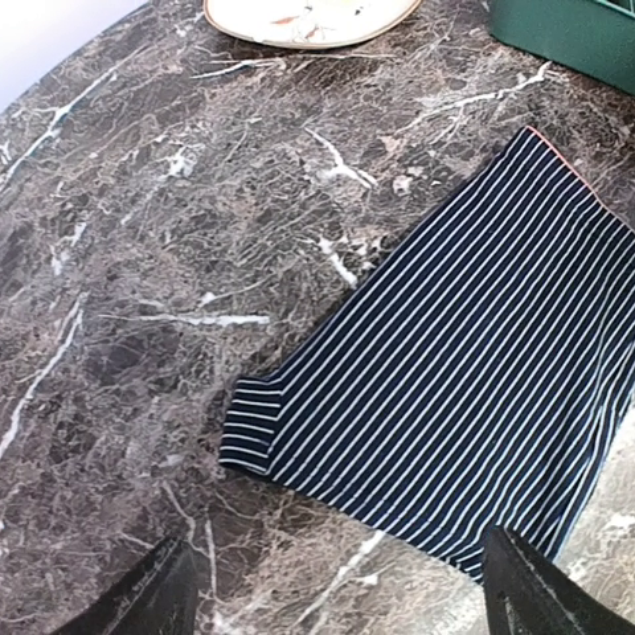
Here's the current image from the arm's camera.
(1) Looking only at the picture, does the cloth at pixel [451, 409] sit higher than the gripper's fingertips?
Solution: Yes.
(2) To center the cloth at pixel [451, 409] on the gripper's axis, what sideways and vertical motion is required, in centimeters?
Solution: The in-plane displacement from the gripper axis to the cloth at pixel [451, 409] amounts to 6.2 cm to the right and 5.3 cm down.
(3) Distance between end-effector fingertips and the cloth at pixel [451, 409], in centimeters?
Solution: I estimate 15.7 cm.
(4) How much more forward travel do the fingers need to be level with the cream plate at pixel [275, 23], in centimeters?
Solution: Something like 34.9 cm.
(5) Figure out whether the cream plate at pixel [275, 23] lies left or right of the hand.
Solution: Left, no doubt.
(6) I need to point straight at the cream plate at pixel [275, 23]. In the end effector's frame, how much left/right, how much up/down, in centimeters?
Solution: It's 5.2 cm to the left and 18.6 cm up.
